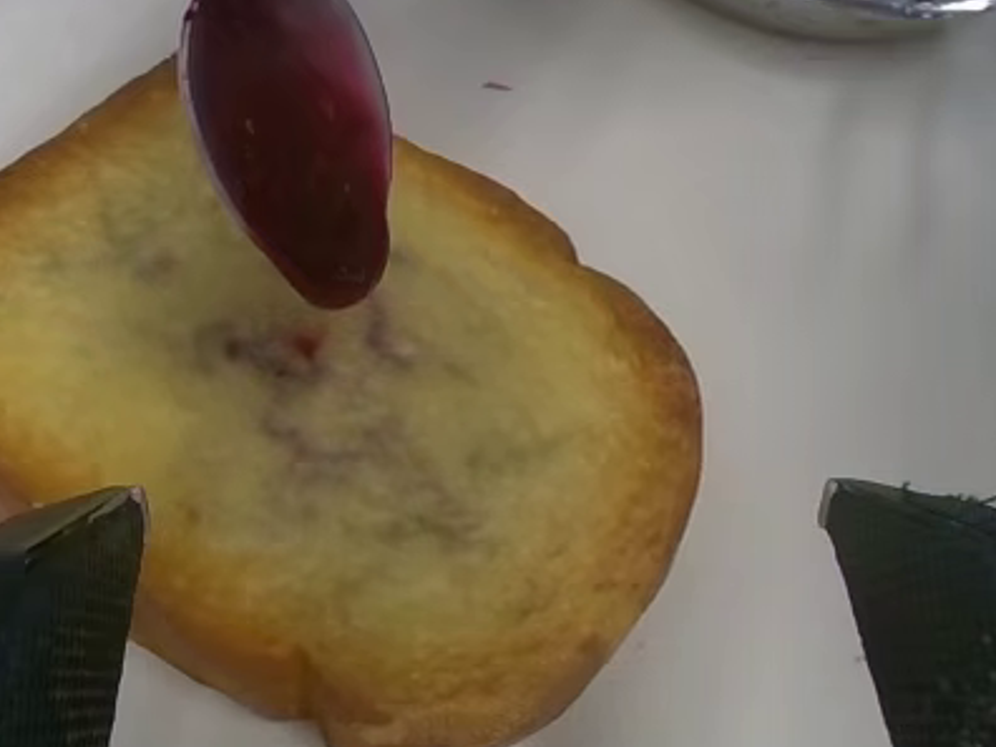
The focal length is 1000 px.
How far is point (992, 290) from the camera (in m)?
0.231
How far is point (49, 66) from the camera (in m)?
0.224
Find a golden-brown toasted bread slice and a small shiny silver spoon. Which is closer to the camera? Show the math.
Golden-brown toasted bread slice: at (421, 491), depth: about 15.7 cm
Small shiny silver spoon: at (282, 89), depth: about 11.7 cm
Comparison: 11.7 < 15.7
Answer: small shiny silver spoon
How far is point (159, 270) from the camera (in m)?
0.173
